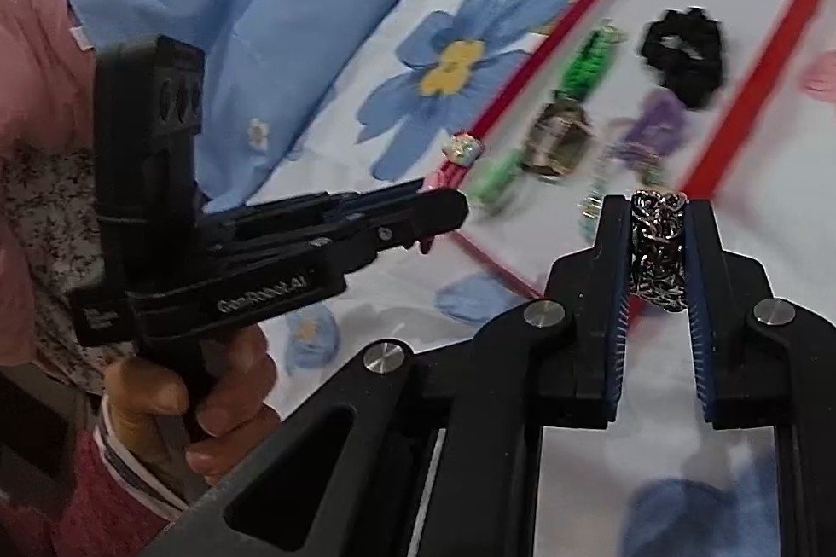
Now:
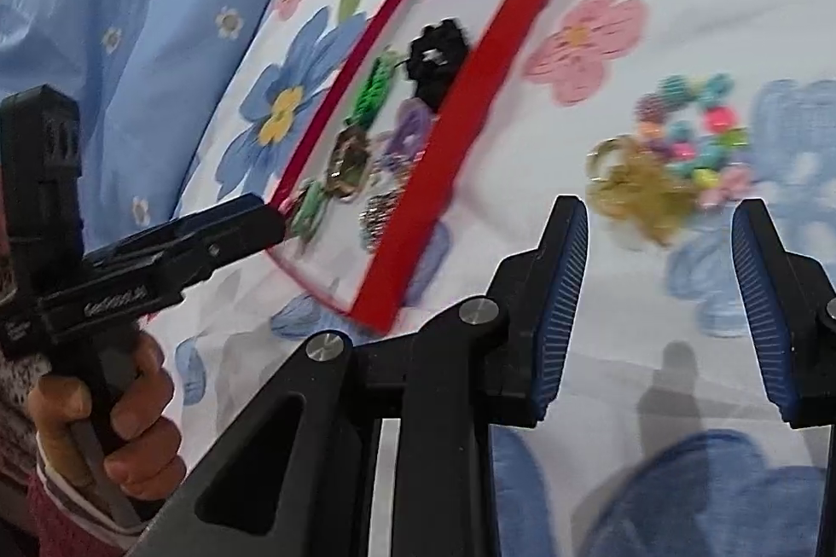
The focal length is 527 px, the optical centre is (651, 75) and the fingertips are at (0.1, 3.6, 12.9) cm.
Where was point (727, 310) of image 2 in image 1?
out of view
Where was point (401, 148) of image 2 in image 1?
[642, 138]
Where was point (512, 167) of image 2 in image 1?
[795, 185]
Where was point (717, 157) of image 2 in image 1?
out of view
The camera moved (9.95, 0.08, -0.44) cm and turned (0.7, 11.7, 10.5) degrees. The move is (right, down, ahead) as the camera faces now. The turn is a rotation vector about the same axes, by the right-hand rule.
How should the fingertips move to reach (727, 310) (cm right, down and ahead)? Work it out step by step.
Same point in image 1: out of view, so can't triangulate
Estimated depth: about 17.0 cm
Right of the camera: about 2.7 cm
Down from the camera: about 8.2 cm
From the fingertips = (right, down, depth) - fingertips = (2.7, 8.2, 17.0) - (0.1, 3.6, 12.9) = (2.6, 4.6, 4.1) cm
Would the fingertips close on that exact spot? no
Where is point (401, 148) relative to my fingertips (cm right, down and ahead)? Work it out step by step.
Same point in image 1: (642, 138)
Lens distortion: too large to triangulate
Estimated depth: about 30.7 cm
Right of the camera: about -16.0 cm
Down from the camera: about 4.7 cm
From the fingertips = (right, down, depth) - fingertips = (-16.0, 4.7, 30.7) - (0.1, 3.6, 12.9) = (-16.1, 1.1, 17.8) cm
Would the fingertips close on that exact spot? no
